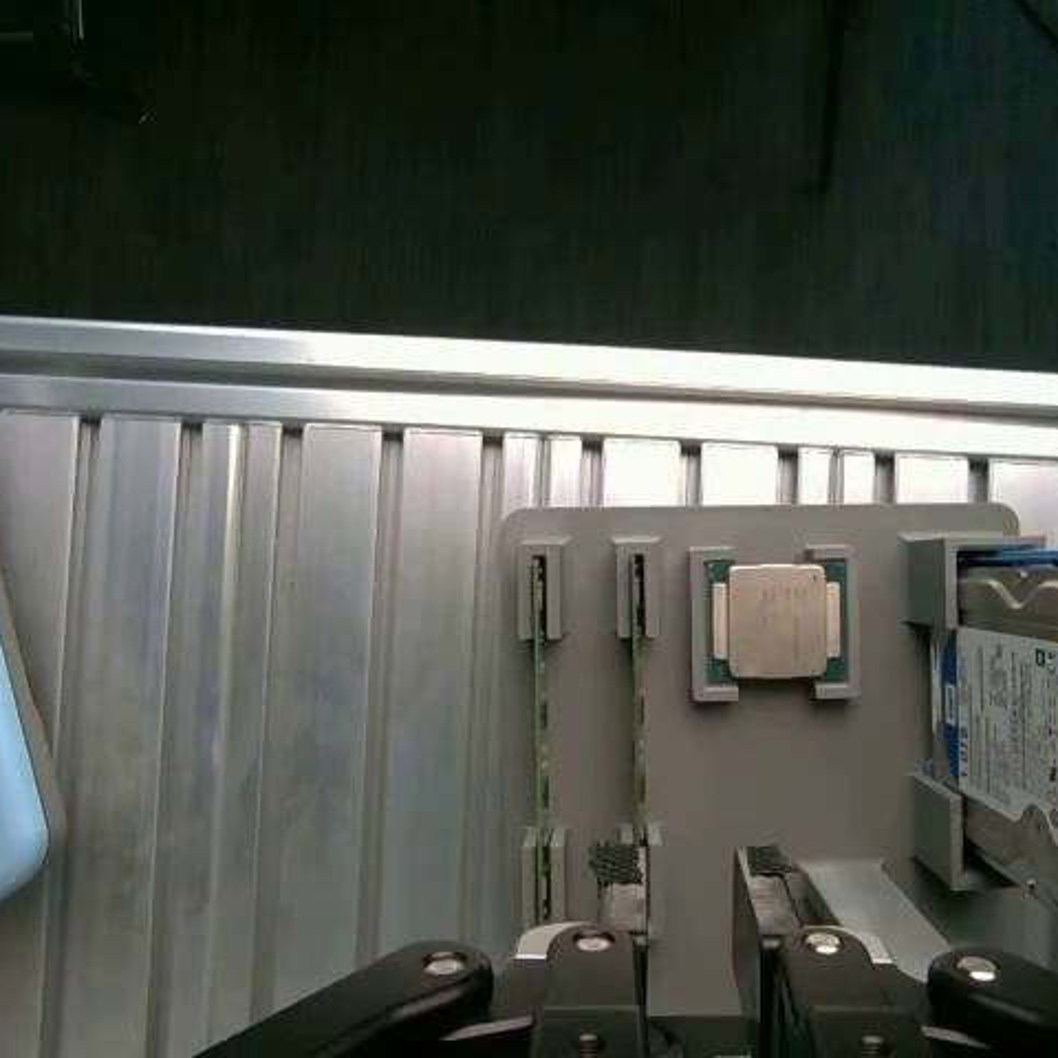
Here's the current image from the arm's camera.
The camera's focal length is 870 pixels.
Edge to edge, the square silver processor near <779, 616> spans 4.7cm.
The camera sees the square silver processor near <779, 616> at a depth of 33.0cm.
